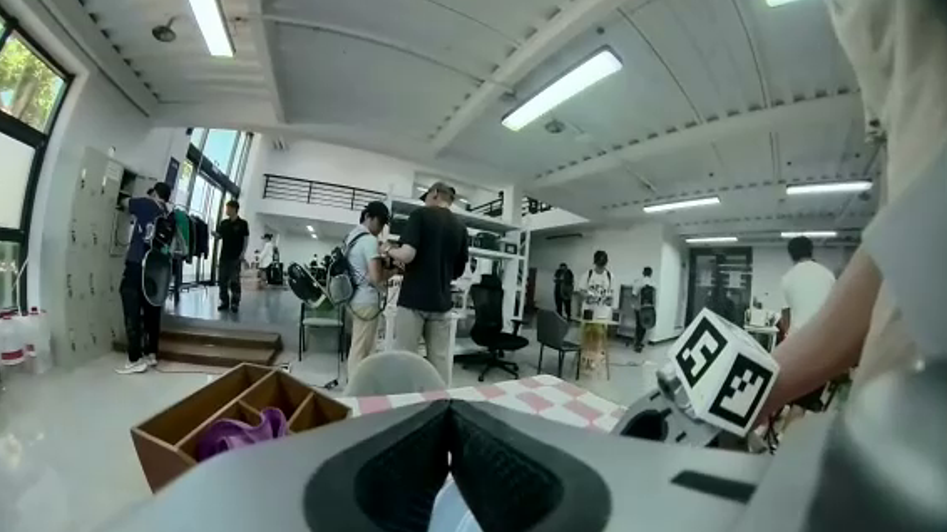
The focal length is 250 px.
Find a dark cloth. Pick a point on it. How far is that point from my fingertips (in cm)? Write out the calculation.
Where the fingertips would meet: pixel (466, 393), depth ≈ 11.0 cm
Dark cloth: pixel (434, 230), depth ≈ 151.4 cm
Forward = object depth − fingertip depth = 151.4 − 11.0 = 140.4 cm
Right of the fingertips ≈ -9.8 cm
Down from the fingertips ≈ -34.3 cm
Straight-line distance = √(forward² + right² + down²) = √(140.4² + (-9.8)² + (-34.3)²) = 144.9 cm
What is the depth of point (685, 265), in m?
5.021
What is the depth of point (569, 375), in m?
2.824
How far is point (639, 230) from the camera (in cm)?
482.1
